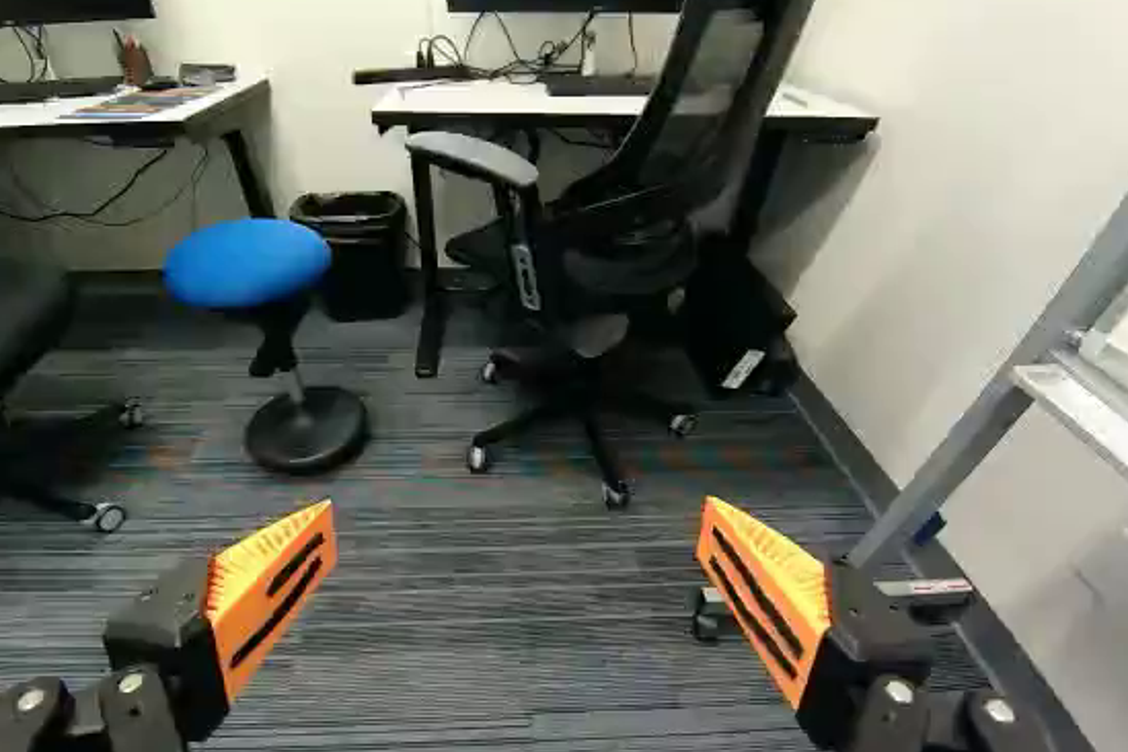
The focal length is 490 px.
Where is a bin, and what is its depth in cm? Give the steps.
Pixel: (366, 280)
Opposite edges: (347, 191), (355, 320)
Apparent size = √((355 - 347)² + (320 - 191)²) = 129 px
Real size ≈ 47.1 cm
Depth = focal length · real size / apparent size = 490 · 47.1 / 129 = 178.9 cm
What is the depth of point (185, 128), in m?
1.15
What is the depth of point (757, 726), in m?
0.87
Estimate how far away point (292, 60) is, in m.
1.56
